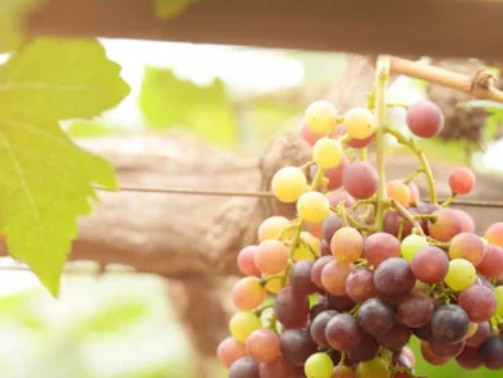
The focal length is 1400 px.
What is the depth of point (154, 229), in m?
0.971
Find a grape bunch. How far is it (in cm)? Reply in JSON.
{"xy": [374, 316], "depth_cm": 63.3}
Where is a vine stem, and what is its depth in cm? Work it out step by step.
Pixel: (380, 137)
Opposite edges: (380, 230), (381, 55)
Apparent size = √((381 - 380)² + (230 - 55)²) = 175 px
Physical size ≈ 8.7 cm
Depth = focal length · physical size / apparent size = 1400 · 8.7 / 175 = 69.6 cm
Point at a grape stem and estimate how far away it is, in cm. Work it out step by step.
Pixel: (421, 160)
Opposite edges: (389, 127), (436, 203)
Apparent size = √((436 - 389)² + (203 - 127)²) = 89 px
Physical size ≈ 4.4 cm
Depth = focal length · physical size / apparent size = 1400 · 4.4 / 89 = 69.2 cm
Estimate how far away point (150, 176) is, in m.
1.011
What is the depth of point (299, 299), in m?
0.674
